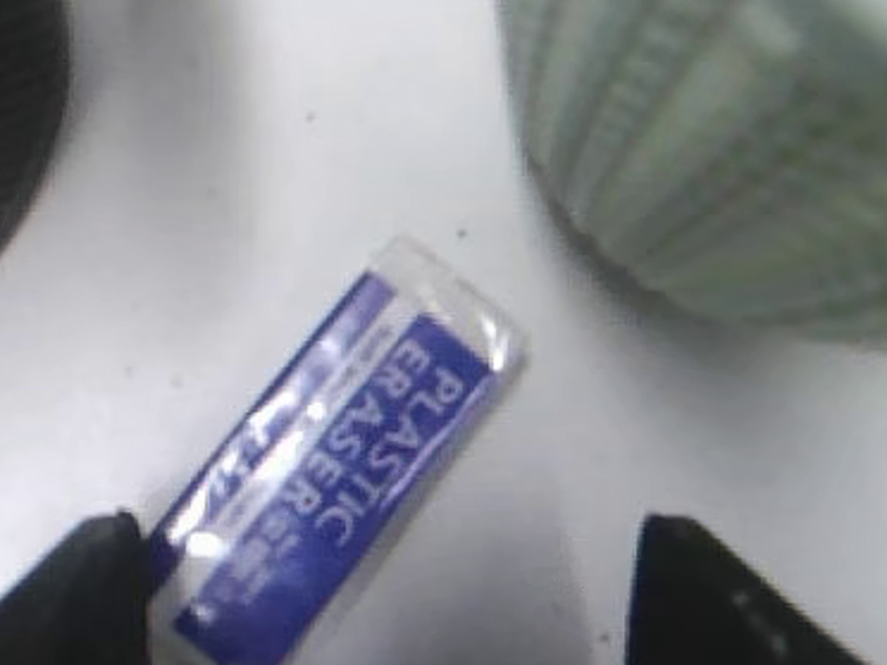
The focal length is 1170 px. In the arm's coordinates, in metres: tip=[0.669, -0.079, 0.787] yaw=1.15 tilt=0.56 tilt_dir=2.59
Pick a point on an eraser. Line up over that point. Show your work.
Eraser: pixel (342, 458)
Going straight down, the gripper lands at: (370, 584)
Error right in the picture: about -0.003 m
Error up in the picture: about 0.014 m
Picture right, in the arm's axes = (cos(yaw), sin(yaw)) = (cos(1.15), sin(1.15)) = (0.408, 0.913)
Picture up, in the arm's axes = (-sin(yaw), cos(yaw)) = (-0.913, 0.408)
Move = error right * picture right + error up * picture up = -0.003 * (0.408, 0.913) + 0.014 * (-0.913, 0.408) = (-0.014, 0.003) m
Goal = tip + move = (0.669, -0.079) + (-0.014, 0.003) = (0.655, -0.076) m
Length of the move = sqrt((-0.014)^2 + 0.003^2) = 0.014 m
Lined up before moving (within 0.02 m)? 0.014 < 0.02, so yes
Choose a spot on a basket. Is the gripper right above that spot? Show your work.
Basket: pixel (742, 115)
Going straight down, the gripper lands at: (370, 584)
Error right in the picture: about 0.014 m
Error up in the picture: about 0.030 m
Picture right, in the arm's axes = (cos(yaw), sin(yaw)) = (cos(1.15), sin(1.15)) = (0.408, 0.913)
Picture up, in the arm's axes = (-sin(yaw), cos(yaw)) = (-0.913, 0.408)
Move = error right * picture right + error up * picture up = 0.014 * (0.408, 0.913) + 0.030 * (-0.913, 0.408) = (-0.022, 0.025) m
Goal = tip + move = (0.669, -0.079) + (-0.022, 0.025) = (0.647, -0.054) m
Length of the move = sqrt((-0.022)^2 + 0.025^2) = 0.033 m
Lined up (within 0.02 m)? 0.033 >= 0.02, so no
